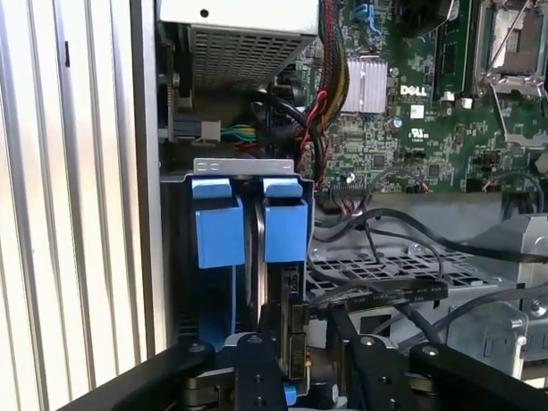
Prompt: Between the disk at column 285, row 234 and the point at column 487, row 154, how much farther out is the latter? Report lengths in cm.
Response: That's about 18.2cm.

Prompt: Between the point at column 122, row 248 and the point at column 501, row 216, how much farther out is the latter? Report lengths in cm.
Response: That's about 7.3cm.

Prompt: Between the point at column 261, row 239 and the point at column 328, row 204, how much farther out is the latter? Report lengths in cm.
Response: That's about 15.2cm.

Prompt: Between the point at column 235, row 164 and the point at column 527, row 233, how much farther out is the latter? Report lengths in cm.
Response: That's about 11.3cm.

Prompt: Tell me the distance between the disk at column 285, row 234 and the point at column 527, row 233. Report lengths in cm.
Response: It's about 21.7cm.

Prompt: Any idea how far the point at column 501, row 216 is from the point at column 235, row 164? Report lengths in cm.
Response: Straight line: 33.7cm.

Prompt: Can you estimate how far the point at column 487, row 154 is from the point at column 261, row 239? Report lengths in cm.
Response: Around 28.6cm, point to point.

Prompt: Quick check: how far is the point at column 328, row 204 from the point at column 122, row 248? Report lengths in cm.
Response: Roughly 18.1cm.

